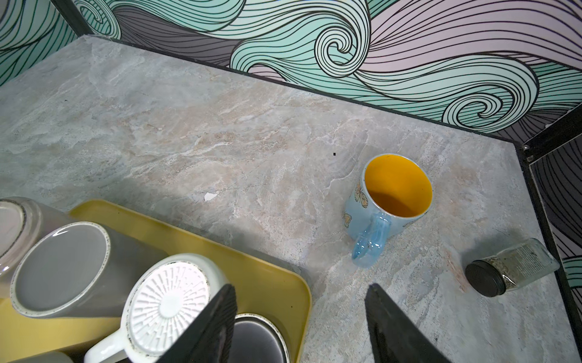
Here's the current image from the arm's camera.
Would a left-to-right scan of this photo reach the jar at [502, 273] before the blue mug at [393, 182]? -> no
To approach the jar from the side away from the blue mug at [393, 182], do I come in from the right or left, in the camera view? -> right
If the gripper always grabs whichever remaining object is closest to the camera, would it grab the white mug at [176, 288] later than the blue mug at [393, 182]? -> no
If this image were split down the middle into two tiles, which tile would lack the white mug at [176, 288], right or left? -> right
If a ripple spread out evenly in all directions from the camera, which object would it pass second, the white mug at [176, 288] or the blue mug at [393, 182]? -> the blue mug
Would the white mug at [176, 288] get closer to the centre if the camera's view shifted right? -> no
